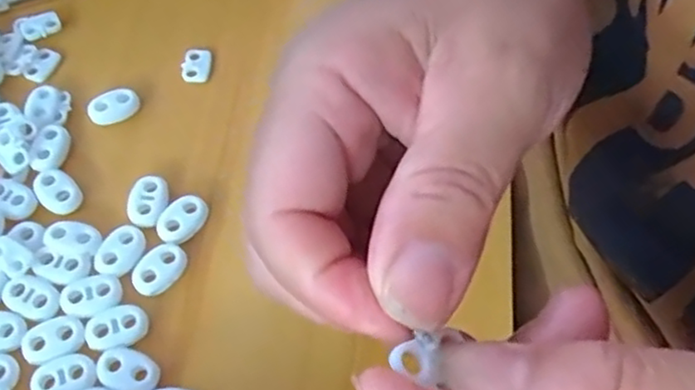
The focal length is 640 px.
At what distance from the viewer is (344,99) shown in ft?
0.459

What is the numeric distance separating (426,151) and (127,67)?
20.1 cm

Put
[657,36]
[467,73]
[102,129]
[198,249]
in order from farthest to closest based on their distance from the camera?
[102,129]
[198,249]
[657,36]
[467,73]

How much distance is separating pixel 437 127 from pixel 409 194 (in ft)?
0.051

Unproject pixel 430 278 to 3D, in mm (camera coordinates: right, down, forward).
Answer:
(16, 17, 130)

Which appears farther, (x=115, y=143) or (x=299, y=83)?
(x=115, y=143)

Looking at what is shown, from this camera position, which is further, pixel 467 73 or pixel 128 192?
pixel 128 192

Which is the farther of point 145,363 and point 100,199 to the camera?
point 100,199

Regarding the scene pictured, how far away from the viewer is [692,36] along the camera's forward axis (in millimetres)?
194

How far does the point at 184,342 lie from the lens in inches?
9.10

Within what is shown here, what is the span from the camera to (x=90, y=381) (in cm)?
21.5

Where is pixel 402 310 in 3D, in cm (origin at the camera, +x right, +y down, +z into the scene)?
(1.0, 2.2, 12.5)

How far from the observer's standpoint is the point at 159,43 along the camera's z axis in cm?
30.0

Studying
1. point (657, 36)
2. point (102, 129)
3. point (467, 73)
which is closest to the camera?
point (467, 73)

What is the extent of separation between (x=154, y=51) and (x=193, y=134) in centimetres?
5.1

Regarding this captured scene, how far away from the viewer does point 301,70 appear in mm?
143

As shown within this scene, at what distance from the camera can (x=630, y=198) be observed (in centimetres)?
21.6

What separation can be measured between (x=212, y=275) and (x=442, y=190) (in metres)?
0.136

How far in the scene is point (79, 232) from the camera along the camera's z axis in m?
0.240

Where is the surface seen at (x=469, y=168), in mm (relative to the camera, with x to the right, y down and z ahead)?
(25, -5, 135)

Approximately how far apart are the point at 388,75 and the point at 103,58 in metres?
0.199

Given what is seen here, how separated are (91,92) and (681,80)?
228mm

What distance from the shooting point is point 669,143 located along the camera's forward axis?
217mm
